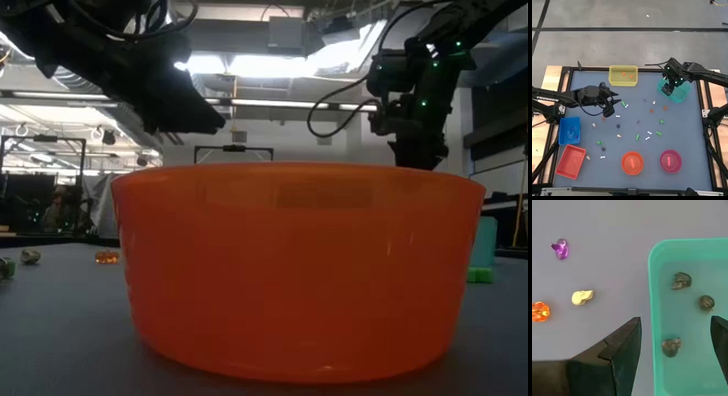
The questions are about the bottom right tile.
Query: If you measured straight from the spot at (673, 310) to the spot at (715, 294) with a ruler, what would you get?
Result: around 54mm
Query: the depth at the spot at (660, 313)?
Result: around 211mm
Query: Which has the larger distance to the camera, the spot at (658, 248) or the spot at (571, 314)?
Result: the spot at (571, 314)
